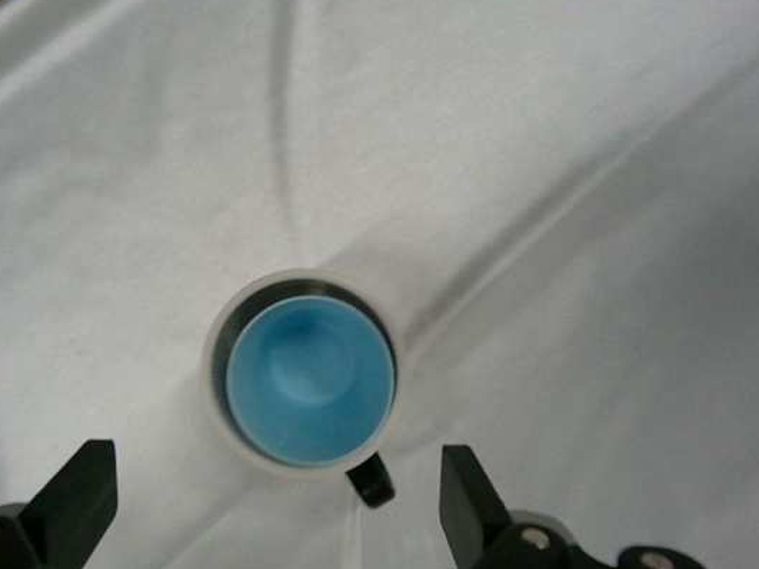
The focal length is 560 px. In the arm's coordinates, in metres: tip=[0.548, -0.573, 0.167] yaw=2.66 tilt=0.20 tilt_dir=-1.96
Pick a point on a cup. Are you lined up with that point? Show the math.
Cup: pixel (310, 385)
Spot straight below the gripper: (298, 415)
Offset right in the image ~ 0.006 m
Offset up in the image ~ 0.013 m
Image right, in the arm's axes = (cos(yaw), sin(yaw)) = (cos(2.66), sin(2.66)) = (-0.886, 0.463)
Image up, in the arm's axes = (-sin(yaw), cos(yaw)) = (-0.463, -0.886)
Move = offset right * image right + offset up * image up = 0.006 * (-0.886, 0.463) + 0.013 * (-0.463, -0.886) = (-0.011, -0.009) m
Goal = tip + move = (0.548, -0.573) + (-0.011, -0.009) = (0.537, -0.582) m
Length of the move = sqrt((-0.011)**2 + (-0.009)**2) = 0.014 m
Lined up (within 0.02 m)? 0.014 < 0.02, so yes
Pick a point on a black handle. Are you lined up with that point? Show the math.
Black handle: pixel (370, 485)
Spot straight below the gripper: (298, 415)
Offset right in the image ~ 0.034 m
Offset up in the image ~ -0.034 m
Image right, in the arm's axes = (cos(yaw), sin(yaw)) = (cos(2.66), sin(2.66)) = (-0.886, 0.463)
Image up, in the arm's axes = (-sin(yaw), cos(yaw)) = (-0.463, -0.886)
Move = offset right * image right + offset up * image up = 0.034 * (-0.886, 0.463) + (-0.034) * (-0.463, -0.886) = (-0.014, 0.046) m
Goal = tip + move = (0.548, -0.573) + (-0.014, 0.046) = (0.534, -0.527) m
Length of the move = sqrt((-0.014)**2 + 0.046**2) = 0.048 m
Lined up (within 0.02 m)? 0.048 >= 0.02, so no
